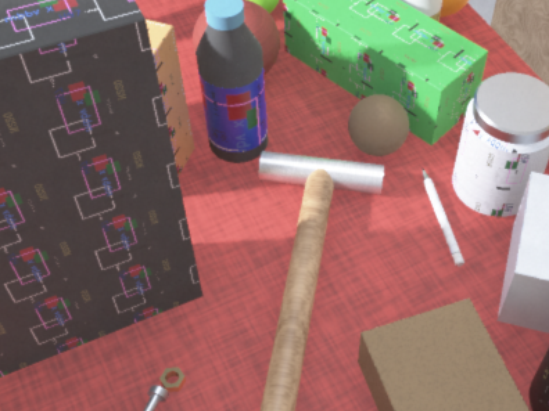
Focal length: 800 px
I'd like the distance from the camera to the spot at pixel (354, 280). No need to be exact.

671 mm

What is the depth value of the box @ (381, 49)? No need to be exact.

736 mm

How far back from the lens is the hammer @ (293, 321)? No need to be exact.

620 mm

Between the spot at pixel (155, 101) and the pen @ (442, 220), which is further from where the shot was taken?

The pen @ (442, 220)

